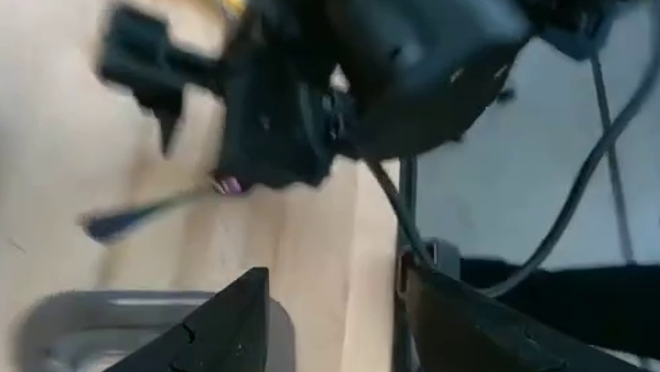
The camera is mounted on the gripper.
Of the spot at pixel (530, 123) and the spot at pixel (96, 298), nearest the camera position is the spot at pixel (96, 298).
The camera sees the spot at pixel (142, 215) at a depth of 31 centimetres.
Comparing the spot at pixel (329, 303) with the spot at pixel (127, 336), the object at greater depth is the spot at pixel (329, 303).
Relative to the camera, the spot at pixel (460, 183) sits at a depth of 166 centimetres.
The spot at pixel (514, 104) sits 200 centimetres from the camera.
